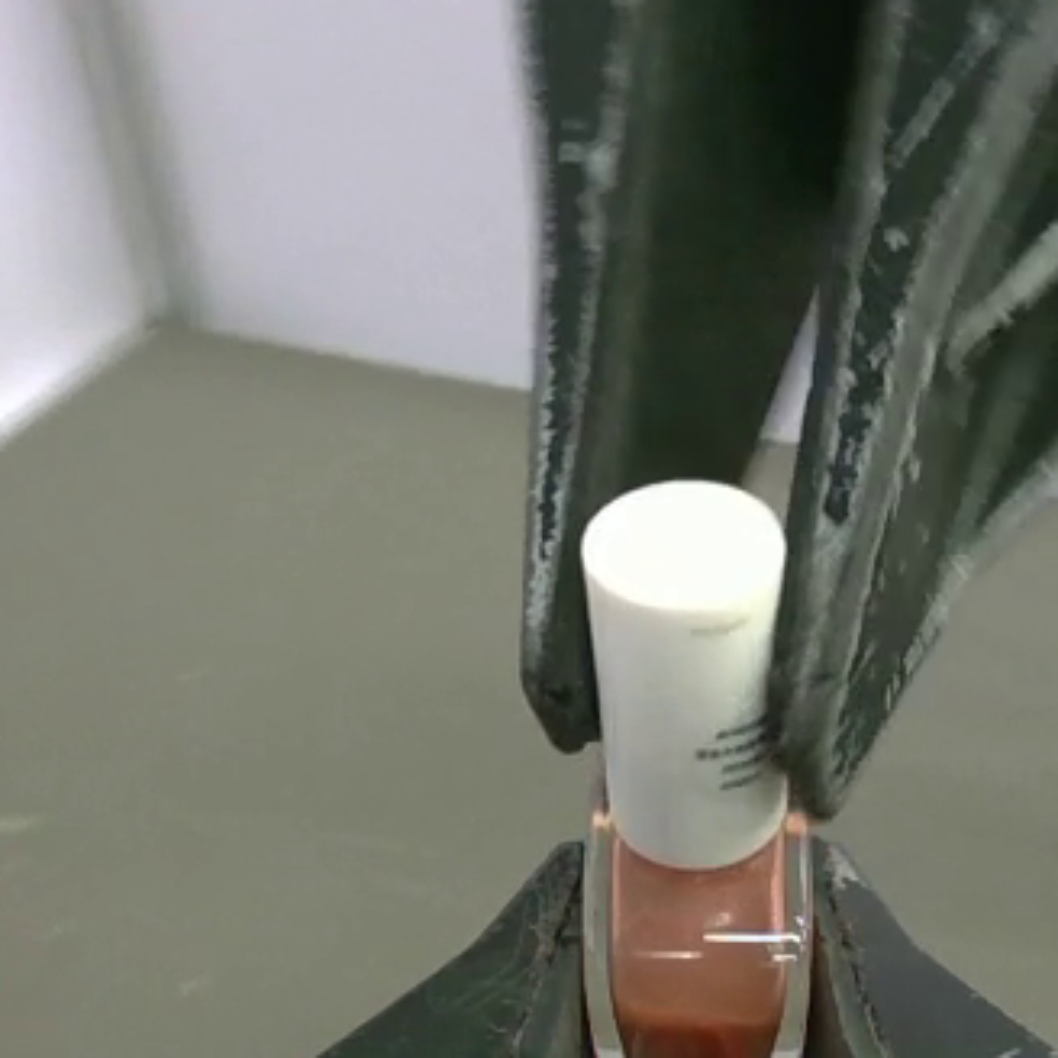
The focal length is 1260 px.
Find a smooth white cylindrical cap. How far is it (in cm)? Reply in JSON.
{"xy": [682, 556], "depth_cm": 9.6}
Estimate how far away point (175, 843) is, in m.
0.543
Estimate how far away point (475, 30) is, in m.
0.730
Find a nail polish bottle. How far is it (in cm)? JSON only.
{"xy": [695, 862], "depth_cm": 11.0}
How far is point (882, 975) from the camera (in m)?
0.103
